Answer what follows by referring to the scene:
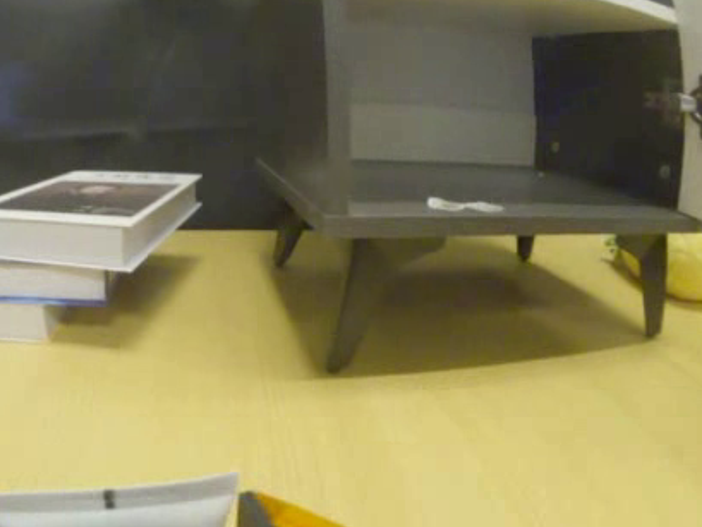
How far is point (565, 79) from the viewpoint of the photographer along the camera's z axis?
639 mm

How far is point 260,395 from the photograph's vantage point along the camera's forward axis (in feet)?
1.255

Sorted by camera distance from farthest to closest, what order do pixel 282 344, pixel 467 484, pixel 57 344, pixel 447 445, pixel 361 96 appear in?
pixel 361 96 → pixel 282 344 → pixel 57 344 → pixel 447 445 → pixel 467 484

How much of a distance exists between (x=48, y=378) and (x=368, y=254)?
259 mm

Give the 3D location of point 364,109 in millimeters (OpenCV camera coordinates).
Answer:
(26, -198, 621)

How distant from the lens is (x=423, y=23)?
61.2cm

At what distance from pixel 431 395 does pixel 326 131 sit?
228 millimetres

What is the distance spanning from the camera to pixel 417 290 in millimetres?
610

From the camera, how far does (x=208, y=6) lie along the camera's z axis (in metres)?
0.729

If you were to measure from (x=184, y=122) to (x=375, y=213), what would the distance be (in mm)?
499

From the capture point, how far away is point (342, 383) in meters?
0.414

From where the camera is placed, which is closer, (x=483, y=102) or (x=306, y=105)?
(x=306, y=105)

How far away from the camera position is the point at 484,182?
551mm

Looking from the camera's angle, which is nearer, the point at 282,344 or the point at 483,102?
the point at 282,344

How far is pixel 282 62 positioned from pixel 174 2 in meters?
0.376

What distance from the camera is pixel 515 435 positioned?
0.359 m

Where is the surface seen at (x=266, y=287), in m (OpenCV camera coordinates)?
(-0.090, 0.029, 0.588)

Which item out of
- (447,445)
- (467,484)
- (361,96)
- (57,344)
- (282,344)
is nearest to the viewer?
(467,484)

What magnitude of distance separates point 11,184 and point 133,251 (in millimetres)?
463

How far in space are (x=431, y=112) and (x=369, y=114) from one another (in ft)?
0.274

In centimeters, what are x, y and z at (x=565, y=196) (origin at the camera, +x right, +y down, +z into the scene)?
(22.0, -6.8, 51.3)

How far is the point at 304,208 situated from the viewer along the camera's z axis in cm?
43.6
